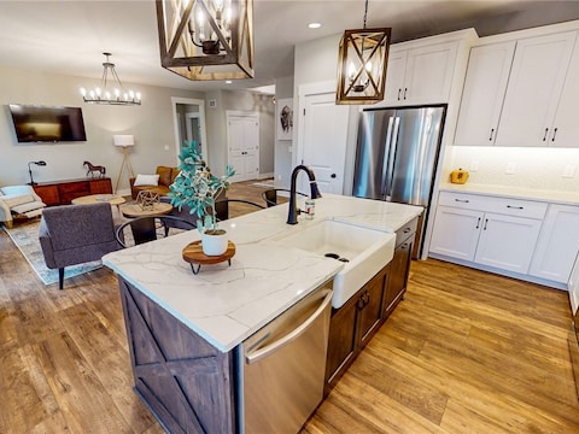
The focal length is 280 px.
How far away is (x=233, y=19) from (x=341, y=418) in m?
1.91

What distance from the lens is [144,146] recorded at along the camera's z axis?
679 cm

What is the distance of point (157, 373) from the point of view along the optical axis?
1.30m

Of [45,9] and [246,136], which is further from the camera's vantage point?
[246,136]

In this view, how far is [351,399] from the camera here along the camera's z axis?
5.53ft

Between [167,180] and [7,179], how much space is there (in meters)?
2.89

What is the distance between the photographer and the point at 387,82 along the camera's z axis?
3.41 m

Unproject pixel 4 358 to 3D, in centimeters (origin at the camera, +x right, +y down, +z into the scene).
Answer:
(-195, 97, 171)

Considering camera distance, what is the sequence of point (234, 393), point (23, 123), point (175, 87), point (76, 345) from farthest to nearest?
point (175, 87), point (23, 123), point (76, 345), point (234, 393)

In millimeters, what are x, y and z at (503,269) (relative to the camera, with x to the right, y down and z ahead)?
(2209, 551, 3271)

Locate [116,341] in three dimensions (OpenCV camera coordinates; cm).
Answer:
(-129, 92, 195)

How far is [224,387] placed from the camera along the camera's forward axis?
96 centimetres

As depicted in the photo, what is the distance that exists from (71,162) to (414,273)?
672 cm

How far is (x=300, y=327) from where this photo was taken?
44.2 inches

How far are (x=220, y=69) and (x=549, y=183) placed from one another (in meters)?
3.56

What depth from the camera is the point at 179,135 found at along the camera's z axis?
7761 mm

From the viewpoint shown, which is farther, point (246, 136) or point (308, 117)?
point (246, 136)

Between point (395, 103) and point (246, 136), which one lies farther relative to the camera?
point (246, 136)

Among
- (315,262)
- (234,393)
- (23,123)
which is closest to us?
(234,393)

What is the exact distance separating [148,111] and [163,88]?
2.38ft

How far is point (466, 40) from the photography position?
299 cm

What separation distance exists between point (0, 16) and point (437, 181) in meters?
4.94

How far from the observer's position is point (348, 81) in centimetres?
201
